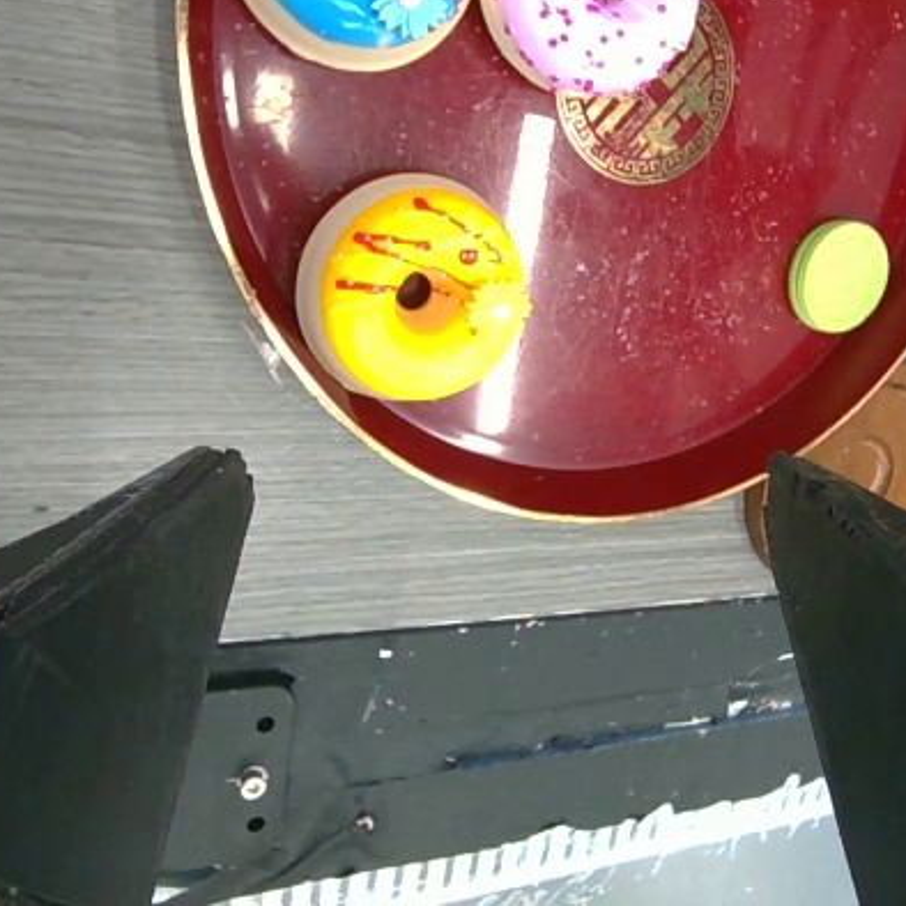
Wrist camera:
Input: Trimming the picture strip by strip from its bottom, does the gold emblem survive longer than the yellow donut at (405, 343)?
(A) no
(B) yes
Output: (B) yes
Input: In a swap of the gold emblem and the yellow donut, is the yellow donut's trip across the image toward the right or left?
(A) left
(B) right
Output: (B) right
Input: Would moving the gold emblem leftward in the camera view bring it horizontally closer to the yellow donut?
(A) yes
(B) no
Output: (A) yes
Input: Picture a shutter sliding up over the image from the bottom. Which gets covered first: the yellow donut or the gold emblem?
(A) the gold emblem
(B) the yellow donut
Output: (B) the yellow donut
